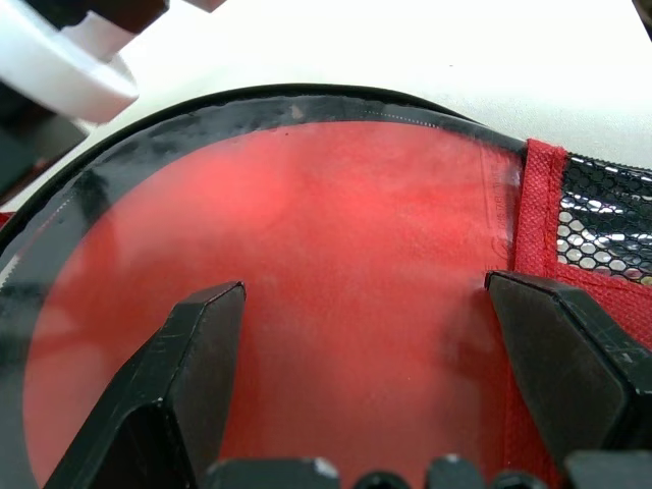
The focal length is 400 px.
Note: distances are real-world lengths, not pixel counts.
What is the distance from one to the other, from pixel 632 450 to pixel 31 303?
0.14m

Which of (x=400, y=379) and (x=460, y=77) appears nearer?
(x=400, y=379)

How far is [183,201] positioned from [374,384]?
77 mm

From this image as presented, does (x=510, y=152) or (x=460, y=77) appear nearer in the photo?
(x=510, y=152)

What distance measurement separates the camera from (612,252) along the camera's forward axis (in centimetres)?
11.6

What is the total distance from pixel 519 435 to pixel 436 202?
6.6 centimetres

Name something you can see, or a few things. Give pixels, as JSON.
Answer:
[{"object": "black mesh", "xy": [600, 219]}, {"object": "clear round pocket", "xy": [305, 205]}]

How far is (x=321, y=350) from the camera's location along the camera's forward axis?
103 millimetres

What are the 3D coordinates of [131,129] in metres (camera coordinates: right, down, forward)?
(-0.065, -0.039, 0.133)

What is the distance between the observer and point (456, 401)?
0.10m

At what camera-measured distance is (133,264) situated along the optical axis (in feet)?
0.37

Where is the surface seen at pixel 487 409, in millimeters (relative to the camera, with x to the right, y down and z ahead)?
(39, 40, 97)

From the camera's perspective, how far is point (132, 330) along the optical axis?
4.13 inches

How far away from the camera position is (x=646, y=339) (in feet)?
0.32

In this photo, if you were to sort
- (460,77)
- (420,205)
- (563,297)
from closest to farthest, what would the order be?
(563,297) < (420,205) < (460,77)

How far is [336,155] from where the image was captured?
0.13 m

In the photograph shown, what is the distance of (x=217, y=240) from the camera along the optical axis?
11.7 cm

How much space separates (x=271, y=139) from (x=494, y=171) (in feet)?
0.24
